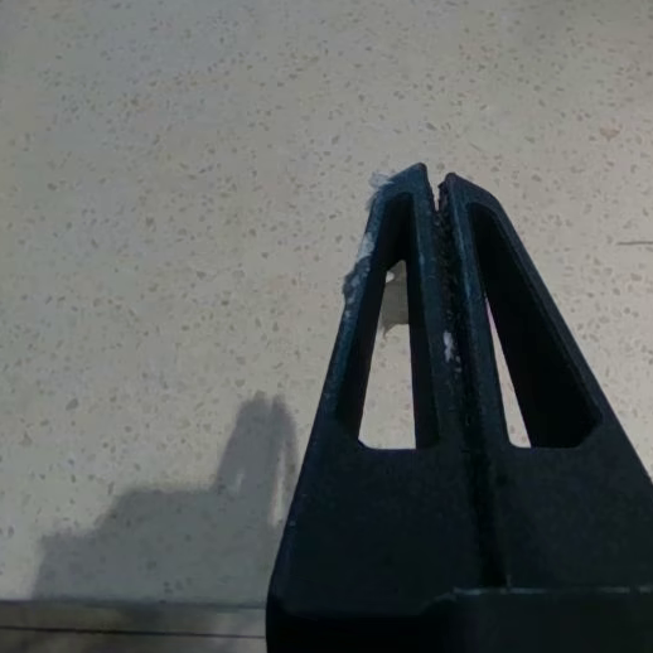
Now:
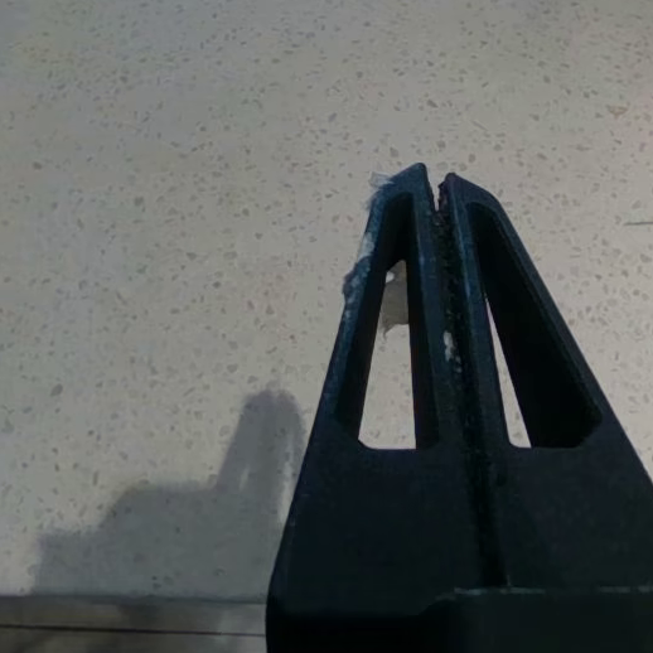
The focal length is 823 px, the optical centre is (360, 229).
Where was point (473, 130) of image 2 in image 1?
[471, 152]
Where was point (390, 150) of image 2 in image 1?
[391, 172]
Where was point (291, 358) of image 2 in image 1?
[296, 373]
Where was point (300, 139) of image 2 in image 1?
[305, 161]
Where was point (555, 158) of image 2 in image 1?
[549, 179]
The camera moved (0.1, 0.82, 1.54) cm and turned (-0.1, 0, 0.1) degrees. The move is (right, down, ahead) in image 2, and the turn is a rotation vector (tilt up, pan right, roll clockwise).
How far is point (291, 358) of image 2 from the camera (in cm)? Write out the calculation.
In image 1: (296, 373)
Lens distortion: small
Corrected for the turn = (296, 373) rotated by (0.1, 0, -0.1) degrees = (296, 372)
Parallax in y = 372 - 358 = 14 px
Pixels from centre = 372 - 229 = 143 px
Depth = (focal length · move down - pixels from centre · move ahead) / parallax = (823 · 0.82 - 143 · 1.54) / 14 = (674.86 - 220.22) / 14 = 454.64 / 14 = 32.5 cm
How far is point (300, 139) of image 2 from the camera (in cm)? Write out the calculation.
In image 1: (305, 161)
Lens distortion: small
Corrected for the turn = (305, 161) rotated by (0.1, 0, -0.1) degrees = (305, 160)
Parallax in y = 160 - 139 = 21 px
Pixels from centre = 160 - 229 = -69 px
Depth = (focal length · move down - pixels from centre · move ahead) / parallax = (823 · 0.82 - (-69) · 1.54) / 21 = (674.86 - (-106.26)) / 21 = 781.12 / 21 = 37.2 cm
